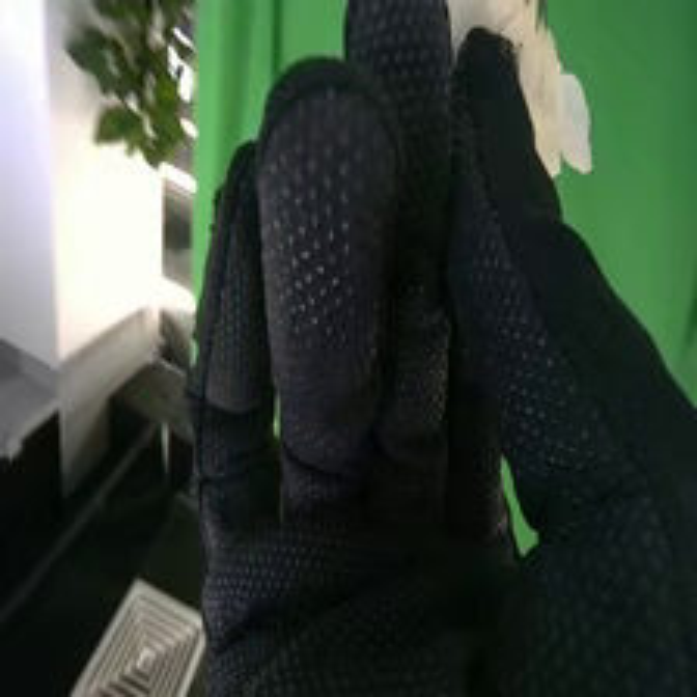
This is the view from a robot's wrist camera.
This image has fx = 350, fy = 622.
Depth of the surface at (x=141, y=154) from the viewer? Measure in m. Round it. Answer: 2.63 meters
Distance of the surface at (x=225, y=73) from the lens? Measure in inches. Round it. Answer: 44 inches
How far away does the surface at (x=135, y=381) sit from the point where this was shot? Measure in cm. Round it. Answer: 313 centimeters
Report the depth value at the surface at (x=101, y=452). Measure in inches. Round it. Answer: 115 inches
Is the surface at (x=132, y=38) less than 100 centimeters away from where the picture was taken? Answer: no
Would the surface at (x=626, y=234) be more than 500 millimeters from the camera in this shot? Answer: yes
